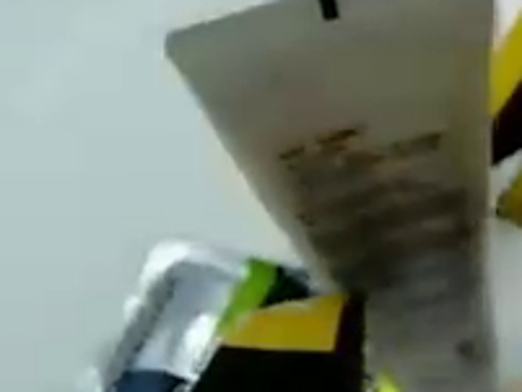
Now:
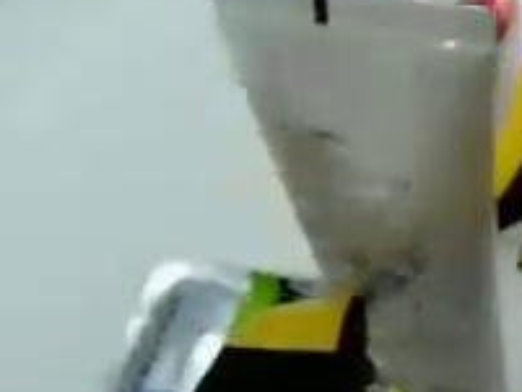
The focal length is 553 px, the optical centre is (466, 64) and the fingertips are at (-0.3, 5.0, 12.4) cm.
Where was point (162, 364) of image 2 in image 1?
[156, 342]
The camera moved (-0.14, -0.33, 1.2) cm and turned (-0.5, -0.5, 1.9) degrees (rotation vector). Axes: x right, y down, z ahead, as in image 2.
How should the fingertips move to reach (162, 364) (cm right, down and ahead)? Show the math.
Match in image 1: (156, 342)
Lens distortion: too large to triangulate
Depth by eye ≈ 21.2 cm
Right of the camera ≈ -15.0 cm
Down from the camera ≈ 14.8 cm
From the fingertips = (right, down, depth) - fingertips = (-15.0, 14.8, 21.2) - (-0.3, 5.0, 12.4) = (-14.7, 9.8, 8.8) cm
Is that point where the fingertips would close? no
